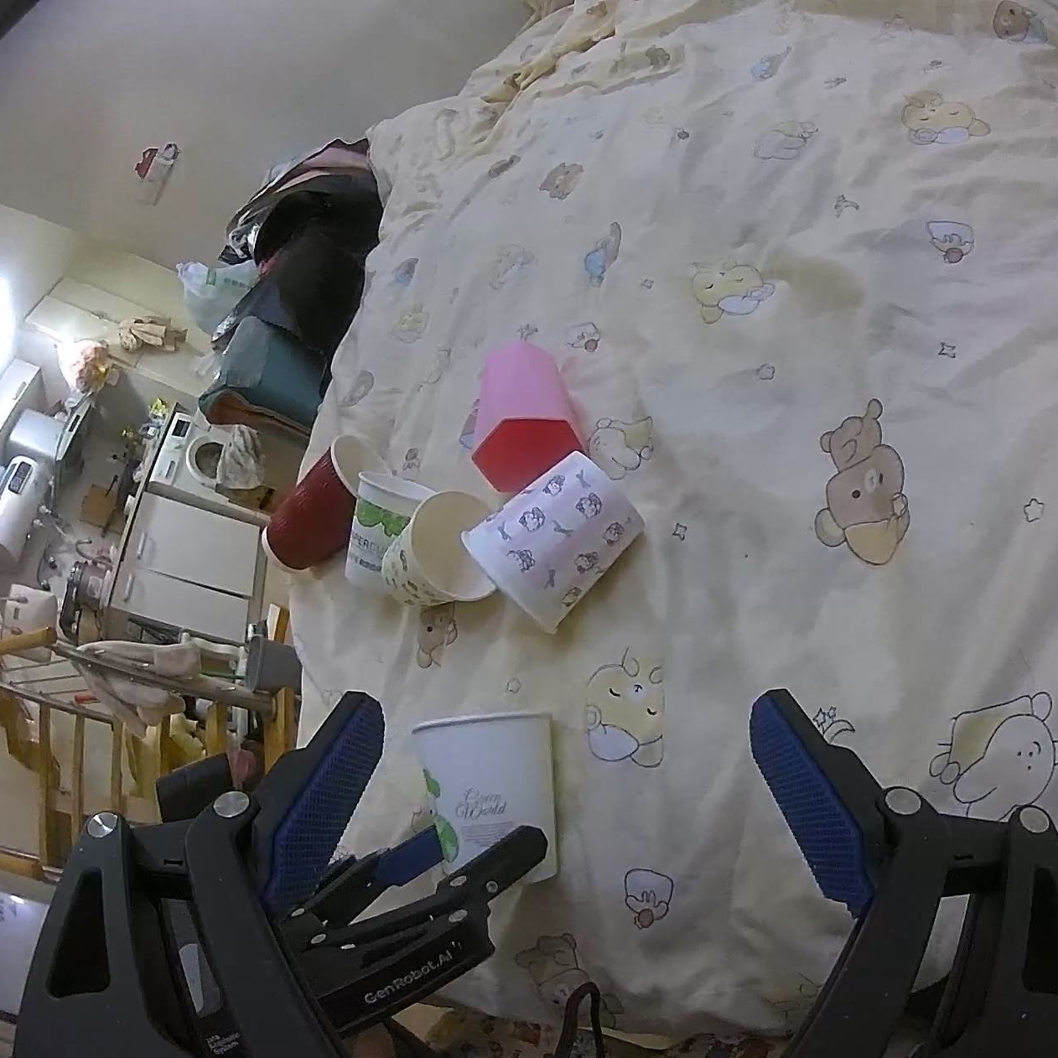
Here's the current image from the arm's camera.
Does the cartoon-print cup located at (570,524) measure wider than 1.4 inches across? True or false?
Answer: True.
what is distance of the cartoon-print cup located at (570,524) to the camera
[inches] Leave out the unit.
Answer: 9.3
